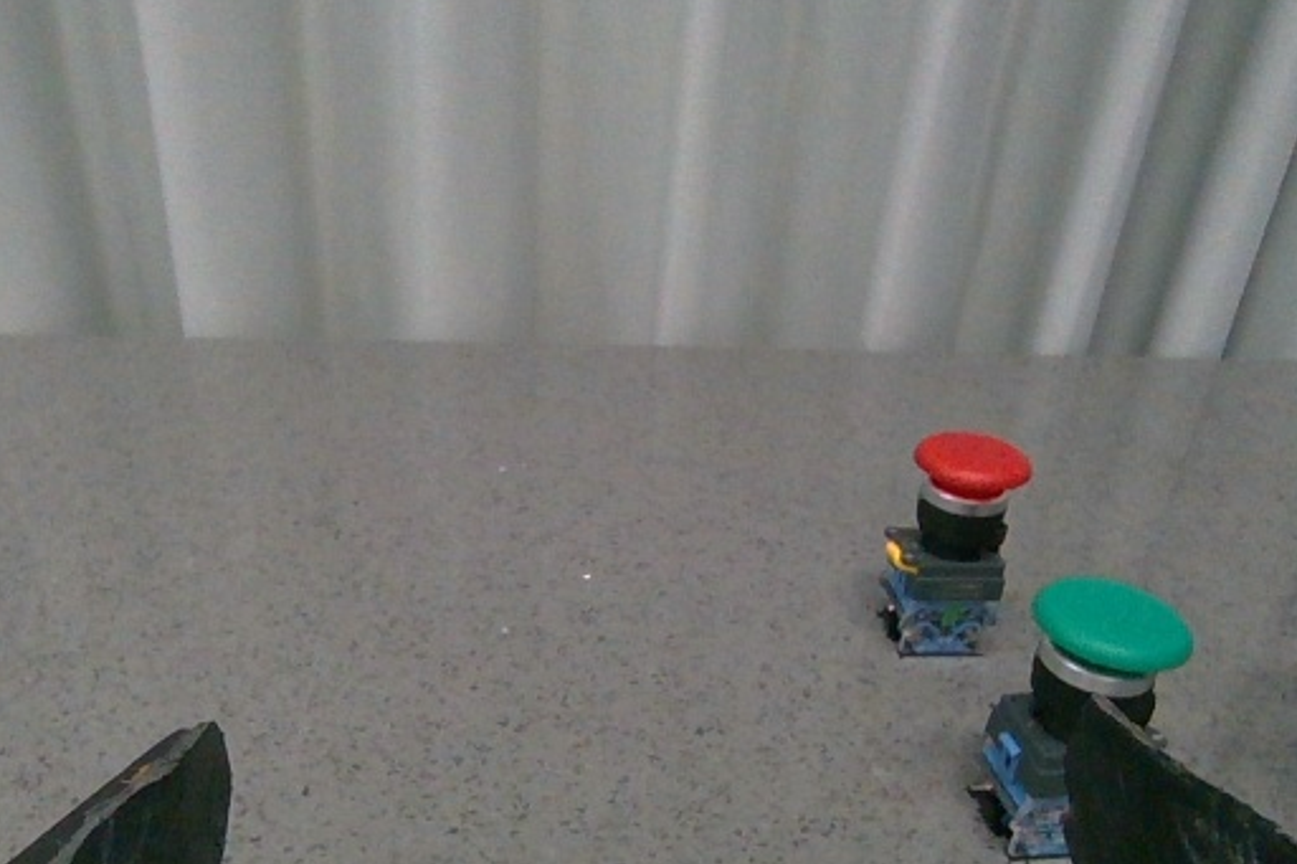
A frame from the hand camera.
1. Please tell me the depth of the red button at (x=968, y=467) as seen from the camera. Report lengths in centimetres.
33.8 centimetres.
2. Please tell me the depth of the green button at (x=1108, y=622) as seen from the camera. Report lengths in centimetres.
26.3 centimetres.
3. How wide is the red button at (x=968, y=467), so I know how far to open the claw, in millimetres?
37 millimetres.
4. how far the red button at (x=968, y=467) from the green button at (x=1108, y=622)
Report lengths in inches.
3.5 inches.
